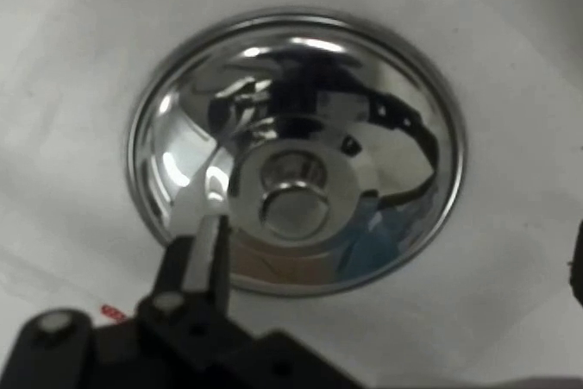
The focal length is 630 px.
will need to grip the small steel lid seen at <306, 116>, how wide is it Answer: roughly 9.2 cm
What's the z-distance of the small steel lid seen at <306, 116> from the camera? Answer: It's about 16.2 cm away.
